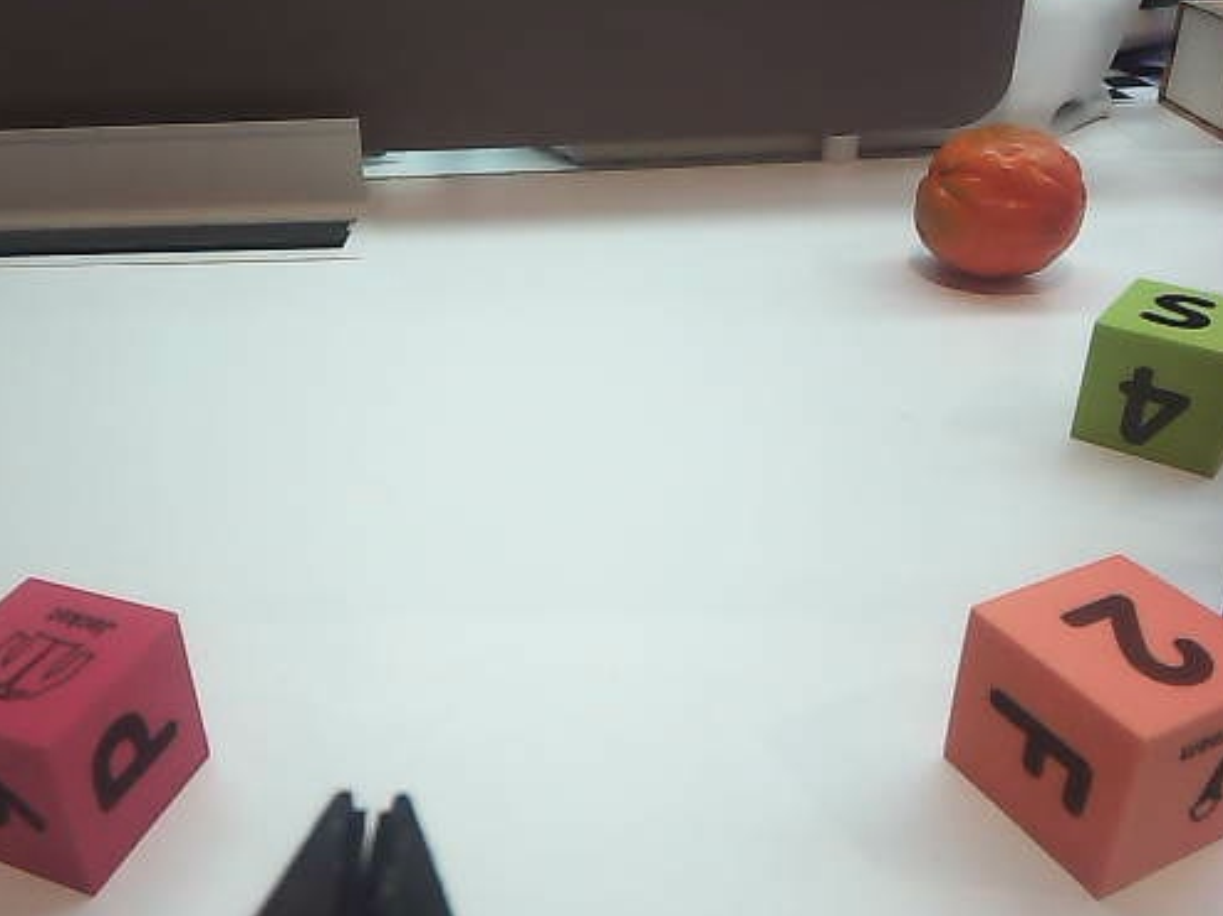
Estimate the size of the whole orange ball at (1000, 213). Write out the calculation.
Real size ≈ 7.4 cm
Endpoints: (1000, 125), (1000, 276)
Apparent size = 276 - 125 = 151 px
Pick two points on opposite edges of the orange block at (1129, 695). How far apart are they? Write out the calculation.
Real size ≈ 6.9 cm
Endpoints: (1015, 818), (1209, 610)
Apparent size = sqrt((1209 - 1015)^2 + (818 - 610)^2) = 284 px
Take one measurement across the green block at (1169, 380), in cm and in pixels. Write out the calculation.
Real size ≈ 6.6 cm
Endpoints: (1152, 460), (1190, 291)
Apparent size = sqrt((1190 - 1152)^2 + (460 - 291)^2) = 173 px
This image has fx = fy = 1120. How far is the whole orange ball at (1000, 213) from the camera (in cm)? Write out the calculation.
Depth = focal length * real size / apparent size = 1120 * 7.4 / 151 = 54.9 cm
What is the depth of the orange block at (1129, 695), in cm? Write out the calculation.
Depth = focal length * real size / apparent size = 1120 * 6.9 / 284 = 27.2 cm
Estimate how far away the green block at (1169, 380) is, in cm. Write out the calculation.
Depth = focal length * real size / apparent size = 1120 * 6.6 / 173 = 42.7 cm
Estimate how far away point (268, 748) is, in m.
0.321
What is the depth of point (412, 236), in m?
0.686
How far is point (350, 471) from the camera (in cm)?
45.0
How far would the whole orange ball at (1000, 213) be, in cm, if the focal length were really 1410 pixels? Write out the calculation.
Depth = focal length * real size / apparent size = 1410 * 7.4 / 151 = 69.1 cm
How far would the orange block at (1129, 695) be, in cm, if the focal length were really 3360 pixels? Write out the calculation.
Depth = focal length * real size / apparent size = 3360 * 6.9 / 284 = 81.6 cm
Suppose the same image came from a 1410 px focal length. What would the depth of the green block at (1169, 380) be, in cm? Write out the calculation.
Depth = focal length * real size / apparent size = 1410 * 6.6 / 173 = 53.8 cm
